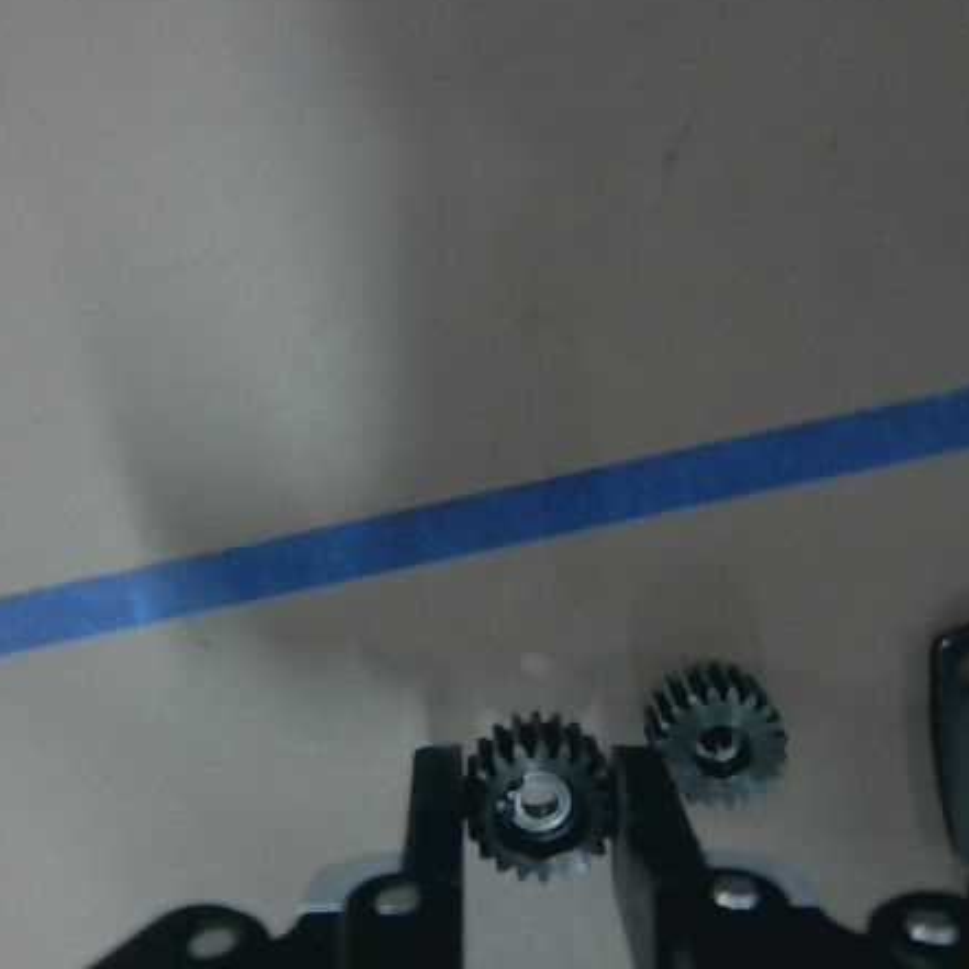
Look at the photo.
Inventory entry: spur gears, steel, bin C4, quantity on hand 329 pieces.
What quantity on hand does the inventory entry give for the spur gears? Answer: 329 pieces
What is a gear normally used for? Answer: Passing on turning motion
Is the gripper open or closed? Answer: It is closed around an object between its jaws.
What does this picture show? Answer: A black gripper holds a small dark gear above a plain surface with a strip of blue tape across it, and another gear lies nearby.
